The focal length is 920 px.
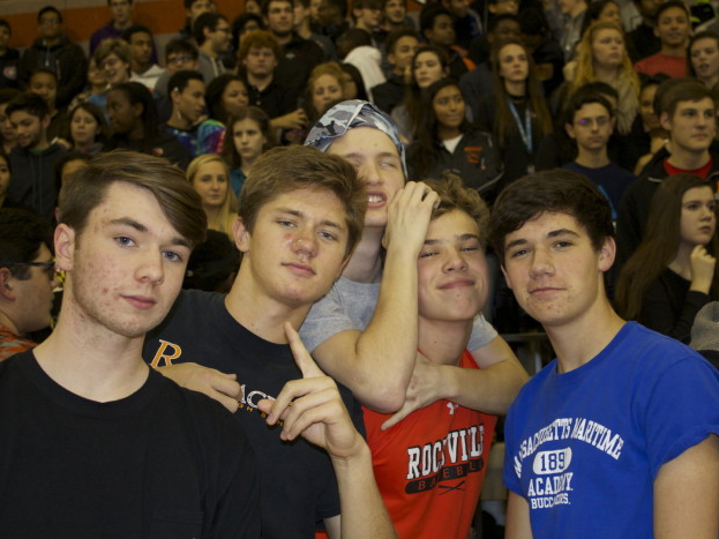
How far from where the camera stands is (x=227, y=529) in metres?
2.44

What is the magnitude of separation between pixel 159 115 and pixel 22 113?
4.80 ft

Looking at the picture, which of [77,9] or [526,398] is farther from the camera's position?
[77,9]

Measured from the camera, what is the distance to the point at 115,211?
8.19ft

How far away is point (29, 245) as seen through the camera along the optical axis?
4351mm

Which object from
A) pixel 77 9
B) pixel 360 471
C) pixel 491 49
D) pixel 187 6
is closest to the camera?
pixel 360 471

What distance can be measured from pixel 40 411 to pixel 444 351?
5.52 ft

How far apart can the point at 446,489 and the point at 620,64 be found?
240 inches

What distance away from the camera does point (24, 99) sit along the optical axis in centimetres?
839

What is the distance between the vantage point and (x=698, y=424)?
7.94ft

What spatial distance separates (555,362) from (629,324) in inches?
12.0

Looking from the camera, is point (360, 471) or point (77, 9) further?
point (77, 9)

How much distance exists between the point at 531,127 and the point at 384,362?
18.2 ft

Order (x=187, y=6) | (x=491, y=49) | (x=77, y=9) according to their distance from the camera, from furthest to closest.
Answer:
1. (x=77, y=9)
2. (x=187, y=6)
3. (x=491, y=49)

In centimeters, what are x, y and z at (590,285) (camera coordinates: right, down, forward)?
(73, 5, 290)

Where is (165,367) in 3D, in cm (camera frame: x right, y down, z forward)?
(-60, 30, 283)

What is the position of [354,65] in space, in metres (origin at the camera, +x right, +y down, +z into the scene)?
(-0.05, -2.10, 9.48)

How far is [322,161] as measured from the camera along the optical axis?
3.10 m

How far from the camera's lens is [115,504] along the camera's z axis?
88.9 inches

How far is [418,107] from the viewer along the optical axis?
7980 mm

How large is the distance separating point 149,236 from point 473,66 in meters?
7.74

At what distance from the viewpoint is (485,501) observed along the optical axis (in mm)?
5158

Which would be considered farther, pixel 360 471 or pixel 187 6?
pixel 187 6
